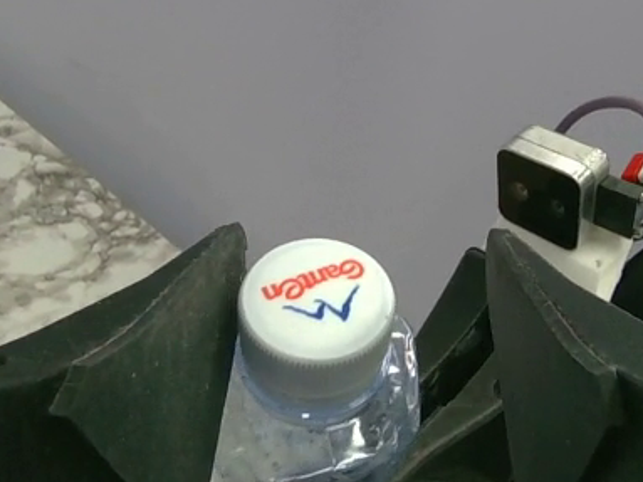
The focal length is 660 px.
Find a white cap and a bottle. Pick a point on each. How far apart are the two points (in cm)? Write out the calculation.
White cap: at (316, 294), depth ≈ 13.0 cm
Bottle: at (319, 420), depth ≈ 13.5 cm
Offset in the image plane ≈ 2.7 cm
Depth offset = 13.5 - 13.0 = 0.5 cm
Distance = sqrt(offset in the image plane^2 + depth offset^2) = sqrt(2.7^2 + 0.5^2) = 2.7 cm
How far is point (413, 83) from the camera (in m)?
0.700
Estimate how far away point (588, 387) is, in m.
0.071
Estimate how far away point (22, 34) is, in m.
0.758
